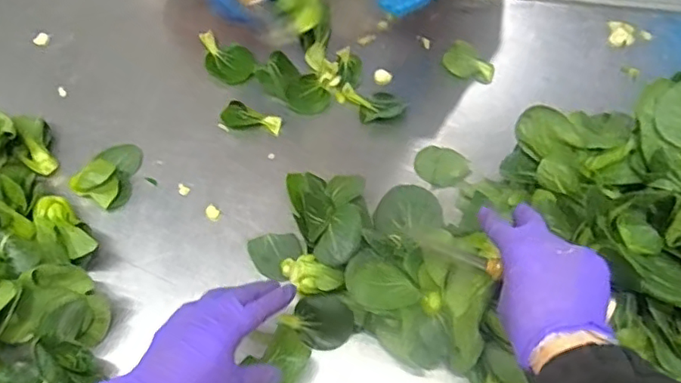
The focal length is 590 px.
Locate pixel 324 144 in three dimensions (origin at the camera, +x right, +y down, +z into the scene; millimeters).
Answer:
(-20, -54, 719)

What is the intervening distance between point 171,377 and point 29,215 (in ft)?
1.03

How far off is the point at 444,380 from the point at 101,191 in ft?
1.40

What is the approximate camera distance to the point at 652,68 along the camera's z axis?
2.501ft

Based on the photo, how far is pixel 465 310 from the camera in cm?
53.8

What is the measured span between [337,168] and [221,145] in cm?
14.3

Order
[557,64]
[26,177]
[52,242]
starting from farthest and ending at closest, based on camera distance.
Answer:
[557,64] > [26,177] > [52,242]

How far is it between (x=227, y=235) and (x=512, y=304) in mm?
333

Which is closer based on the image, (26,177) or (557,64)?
(26,177)

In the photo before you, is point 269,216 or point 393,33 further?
point 393,33

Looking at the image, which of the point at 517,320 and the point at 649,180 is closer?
the point at 517,320

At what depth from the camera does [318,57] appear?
77.9cm

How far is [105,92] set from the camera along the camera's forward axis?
2.538 ft

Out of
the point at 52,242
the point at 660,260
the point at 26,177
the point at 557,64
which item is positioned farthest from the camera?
the point at 557,64

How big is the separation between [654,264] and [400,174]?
0.28m

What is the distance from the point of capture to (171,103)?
2.498ft

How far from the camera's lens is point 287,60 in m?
0.77

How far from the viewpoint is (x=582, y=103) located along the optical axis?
74.0cm

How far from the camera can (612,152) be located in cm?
57.5

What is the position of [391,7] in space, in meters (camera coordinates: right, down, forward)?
(0.057, -0.207, 0.711)

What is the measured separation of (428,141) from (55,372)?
476mm

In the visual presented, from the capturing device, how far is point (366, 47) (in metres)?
0.80

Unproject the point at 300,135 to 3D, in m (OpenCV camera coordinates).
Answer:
(-0.050, -0.065, 0.726)
